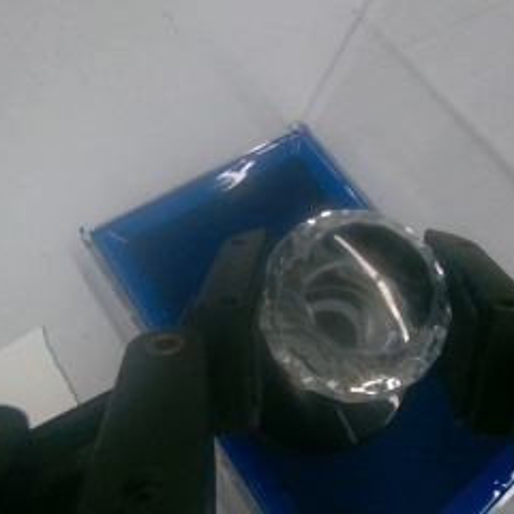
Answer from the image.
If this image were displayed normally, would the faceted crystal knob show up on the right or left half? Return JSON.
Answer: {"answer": "right"}
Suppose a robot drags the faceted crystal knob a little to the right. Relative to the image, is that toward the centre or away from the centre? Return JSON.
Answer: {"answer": "away from the centre"}
